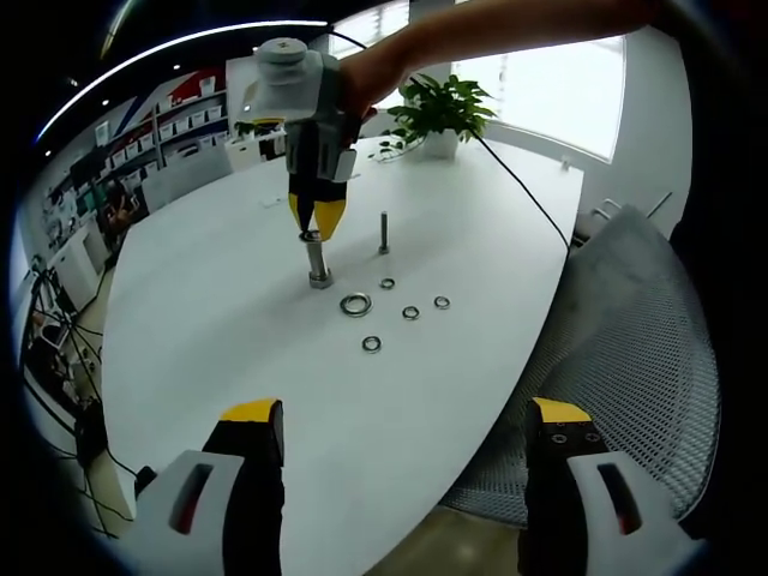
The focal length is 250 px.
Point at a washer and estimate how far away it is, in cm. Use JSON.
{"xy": [355, 297], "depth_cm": 29.2}
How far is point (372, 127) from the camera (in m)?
3.099
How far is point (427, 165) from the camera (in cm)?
80.7
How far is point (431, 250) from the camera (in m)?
0.374
